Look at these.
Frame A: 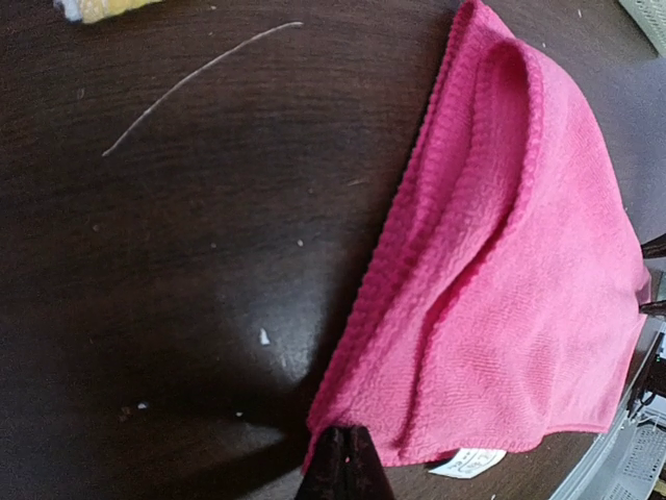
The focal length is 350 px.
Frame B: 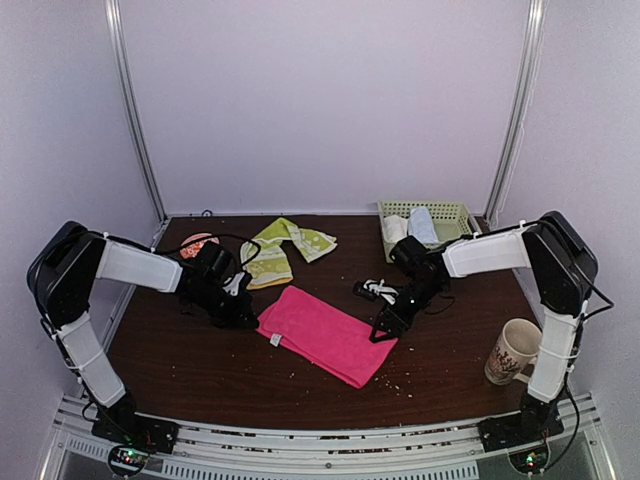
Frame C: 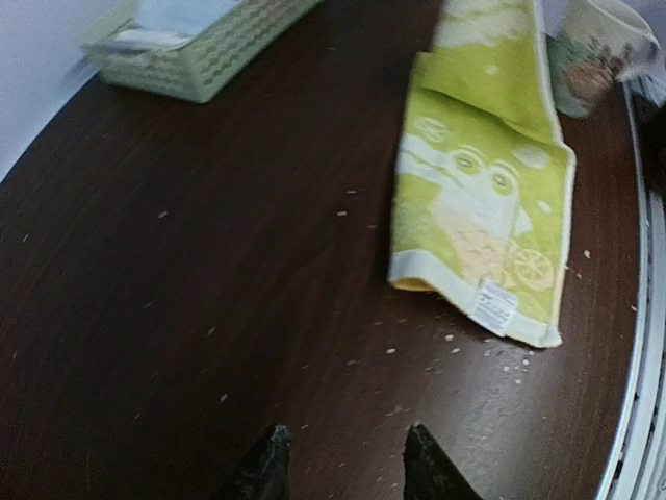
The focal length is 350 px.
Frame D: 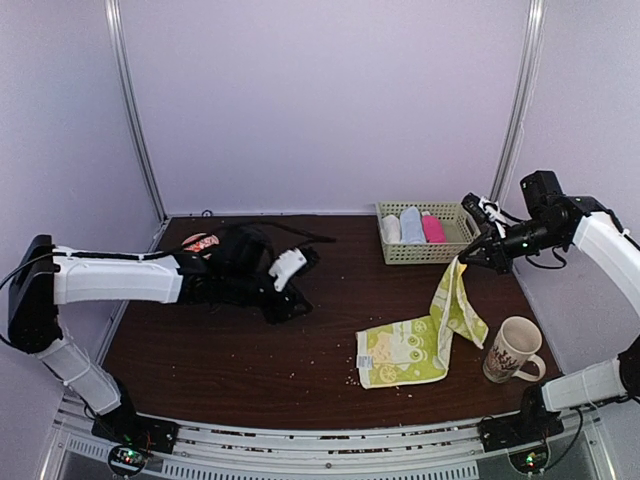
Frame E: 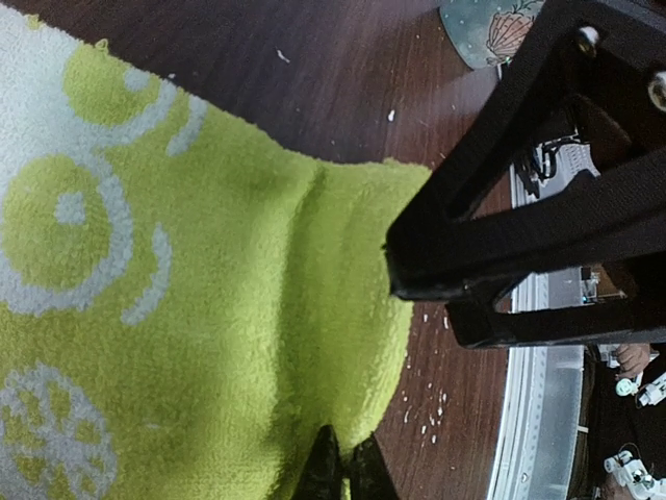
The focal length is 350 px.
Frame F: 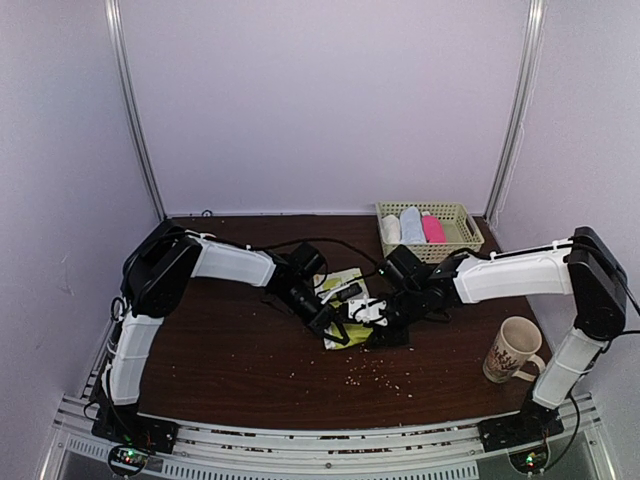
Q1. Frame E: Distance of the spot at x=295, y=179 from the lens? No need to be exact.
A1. 99mm

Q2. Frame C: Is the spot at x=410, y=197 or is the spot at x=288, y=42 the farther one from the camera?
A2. The spot at x=288, y=42

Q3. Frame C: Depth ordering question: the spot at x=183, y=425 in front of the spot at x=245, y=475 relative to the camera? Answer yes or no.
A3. No

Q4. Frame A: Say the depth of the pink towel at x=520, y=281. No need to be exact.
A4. 113mm

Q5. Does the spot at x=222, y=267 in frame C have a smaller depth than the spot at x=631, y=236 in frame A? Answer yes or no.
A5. No

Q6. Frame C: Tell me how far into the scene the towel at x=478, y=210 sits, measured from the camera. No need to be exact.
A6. 261mm

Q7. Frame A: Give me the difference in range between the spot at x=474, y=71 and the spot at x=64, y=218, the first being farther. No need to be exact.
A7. 37mm

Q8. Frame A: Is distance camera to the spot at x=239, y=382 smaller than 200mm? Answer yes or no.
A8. Yes

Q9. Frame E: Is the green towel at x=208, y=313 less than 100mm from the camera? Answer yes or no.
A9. Yes

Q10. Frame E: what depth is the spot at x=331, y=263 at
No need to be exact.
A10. 95mm

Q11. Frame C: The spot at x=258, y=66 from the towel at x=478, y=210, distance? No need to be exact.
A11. 283mm

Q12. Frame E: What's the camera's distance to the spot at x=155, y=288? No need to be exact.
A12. 67mm

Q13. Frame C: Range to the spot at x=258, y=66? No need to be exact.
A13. 346mm

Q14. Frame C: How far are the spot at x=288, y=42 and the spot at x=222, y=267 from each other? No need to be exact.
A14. 295mm

